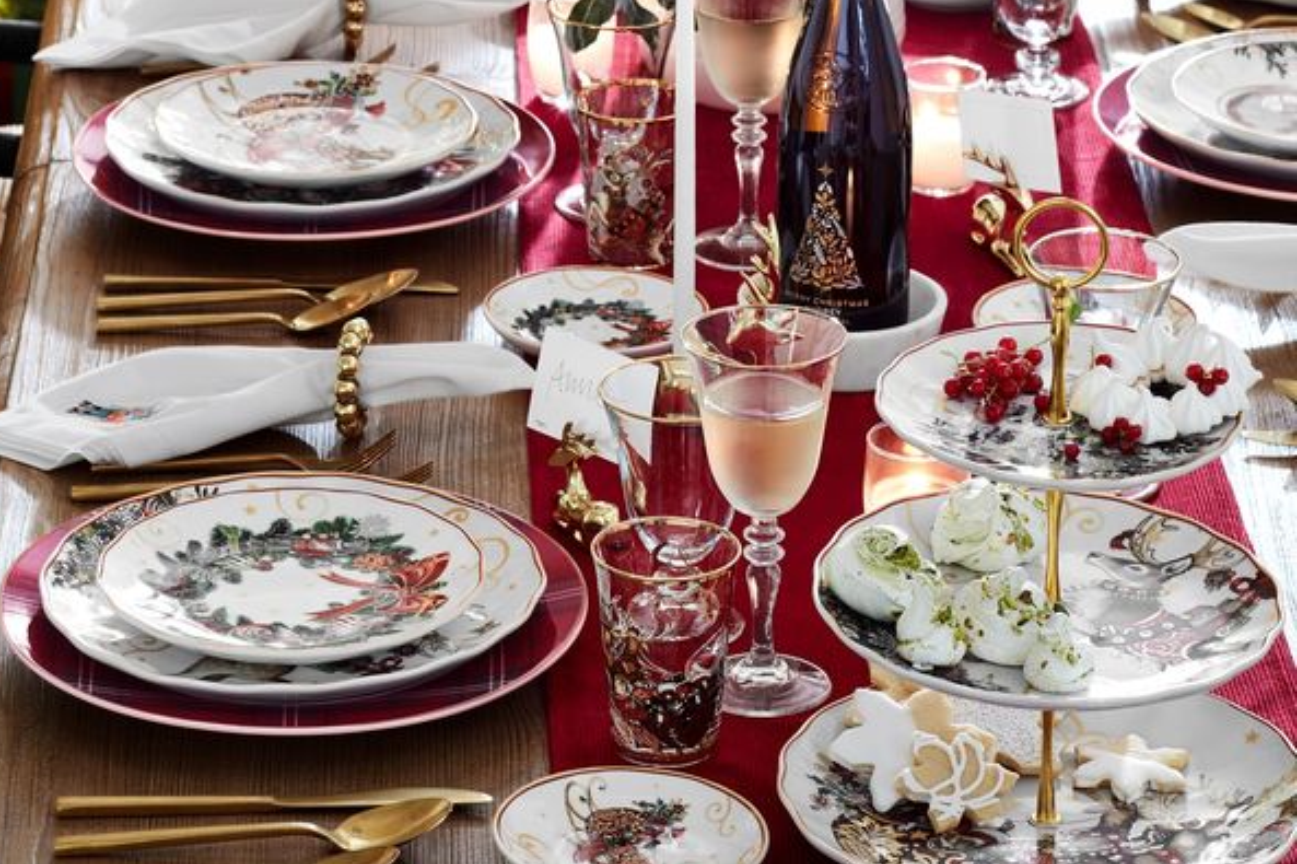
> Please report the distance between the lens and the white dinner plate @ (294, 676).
2.18 metres
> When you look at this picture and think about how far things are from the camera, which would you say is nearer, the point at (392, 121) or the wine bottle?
the wine bottle
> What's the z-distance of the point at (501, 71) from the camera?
3.06 metres
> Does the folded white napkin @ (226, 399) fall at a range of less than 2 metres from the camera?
no
